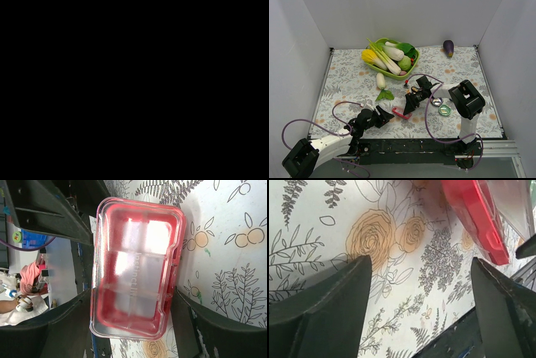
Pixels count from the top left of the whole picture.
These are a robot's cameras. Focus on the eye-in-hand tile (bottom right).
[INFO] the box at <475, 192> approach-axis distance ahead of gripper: 0.017 meters.
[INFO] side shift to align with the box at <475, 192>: Right 0.026 meters.
